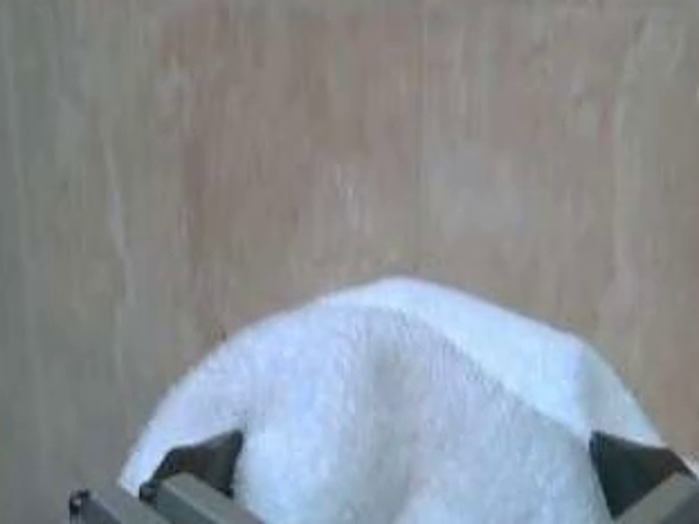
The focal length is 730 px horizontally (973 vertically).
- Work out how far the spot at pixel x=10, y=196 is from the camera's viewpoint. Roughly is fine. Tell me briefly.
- The spot at pixel x=10, y=196 sits about 34cm away.
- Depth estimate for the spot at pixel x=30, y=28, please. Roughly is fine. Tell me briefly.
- I'd say 32cm.
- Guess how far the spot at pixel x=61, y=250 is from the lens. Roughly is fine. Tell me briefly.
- The camera is 34cm from the spot at pixel x=61, y=250.
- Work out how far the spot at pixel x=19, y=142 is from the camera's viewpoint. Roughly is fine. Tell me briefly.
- Looks like 33cm.
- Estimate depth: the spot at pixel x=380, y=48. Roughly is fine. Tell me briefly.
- It's about 29cm away.
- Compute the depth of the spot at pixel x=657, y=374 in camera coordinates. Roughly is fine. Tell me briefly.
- 30cm.
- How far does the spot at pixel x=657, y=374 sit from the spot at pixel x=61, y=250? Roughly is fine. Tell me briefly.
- My estimate is 27cm.
